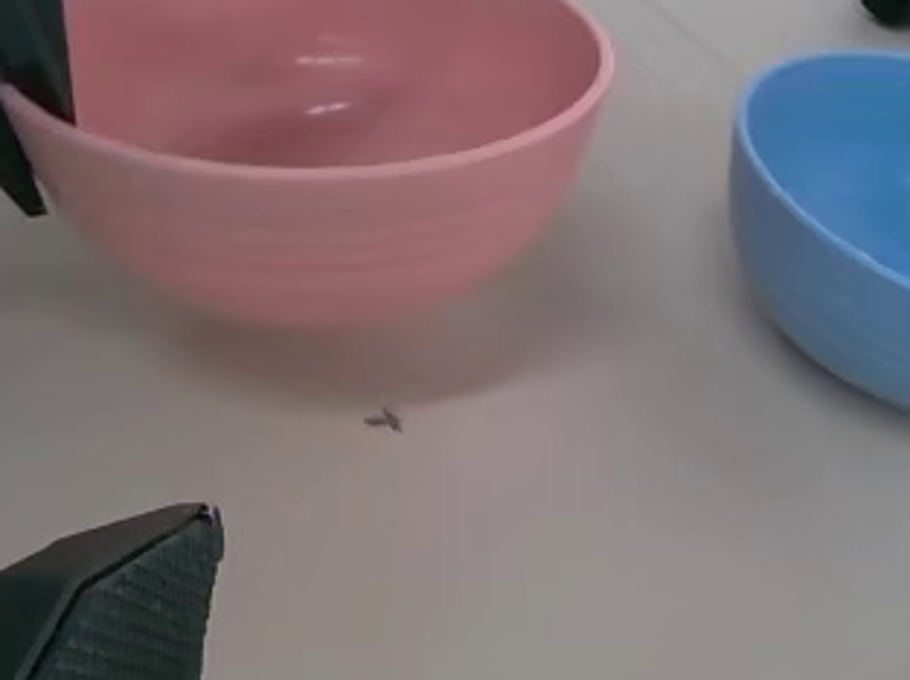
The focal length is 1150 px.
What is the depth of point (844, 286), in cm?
27.1
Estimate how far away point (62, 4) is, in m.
0.24
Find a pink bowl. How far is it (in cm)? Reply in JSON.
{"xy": [324, 135], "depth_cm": 33.4}
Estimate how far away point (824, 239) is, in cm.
26.6
